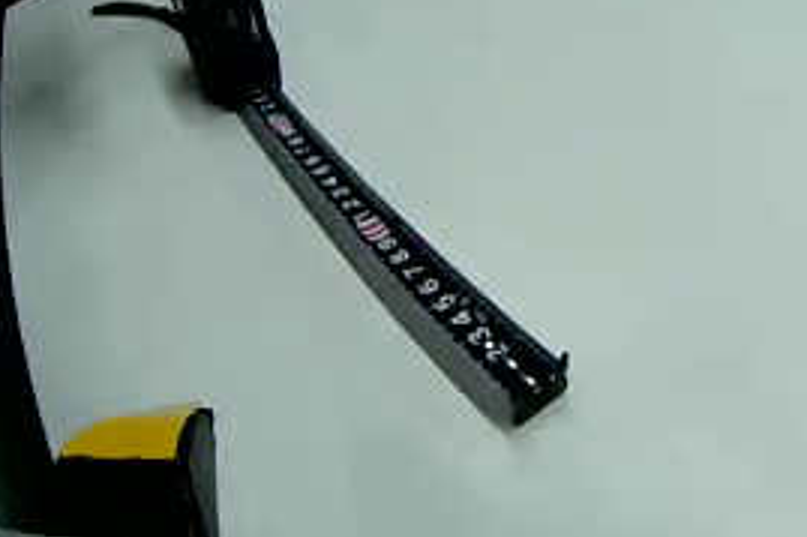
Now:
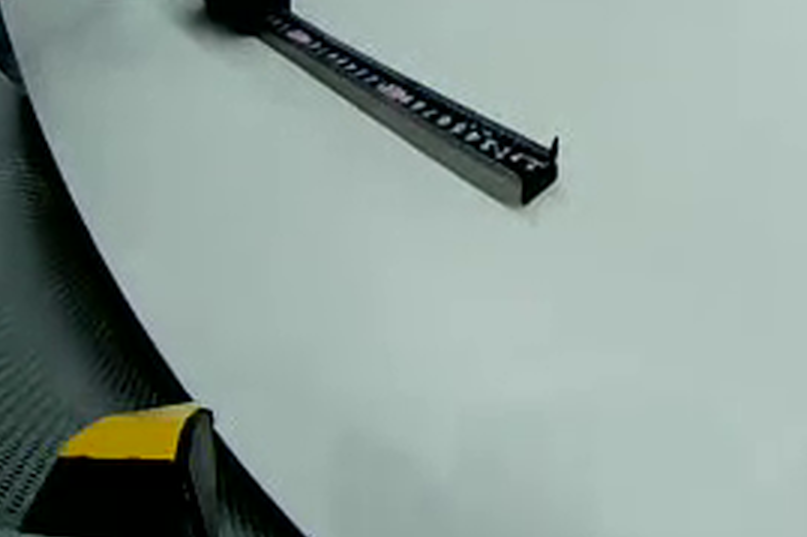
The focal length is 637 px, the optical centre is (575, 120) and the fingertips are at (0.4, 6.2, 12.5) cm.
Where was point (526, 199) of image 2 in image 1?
[519, 419]
